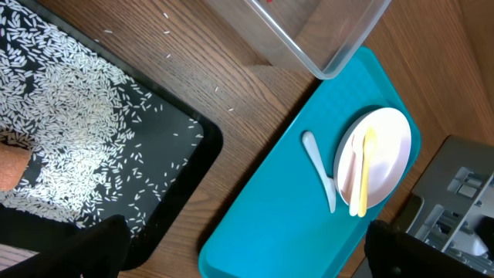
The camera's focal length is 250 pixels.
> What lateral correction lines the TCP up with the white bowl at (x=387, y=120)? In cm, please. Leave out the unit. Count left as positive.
-24.0
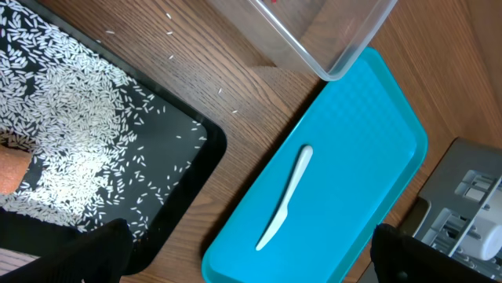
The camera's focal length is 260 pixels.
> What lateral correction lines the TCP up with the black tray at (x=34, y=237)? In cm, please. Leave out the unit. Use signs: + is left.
20.2
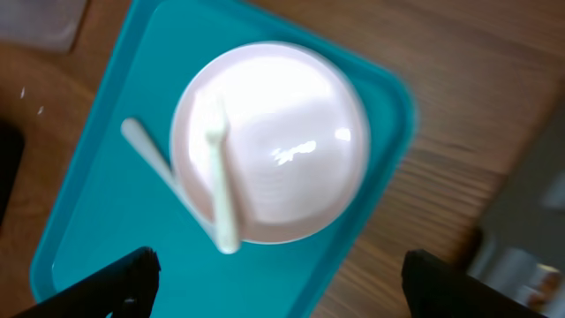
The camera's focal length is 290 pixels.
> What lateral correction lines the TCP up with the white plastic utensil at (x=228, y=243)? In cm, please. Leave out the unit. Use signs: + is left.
5.0
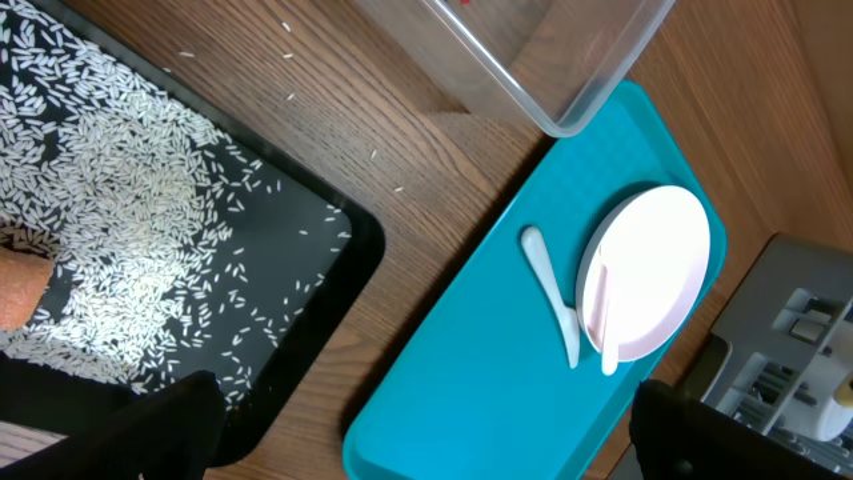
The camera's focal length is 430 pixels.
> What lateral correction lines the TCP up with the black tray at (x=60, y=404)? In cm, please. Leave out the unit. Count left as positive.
20.1
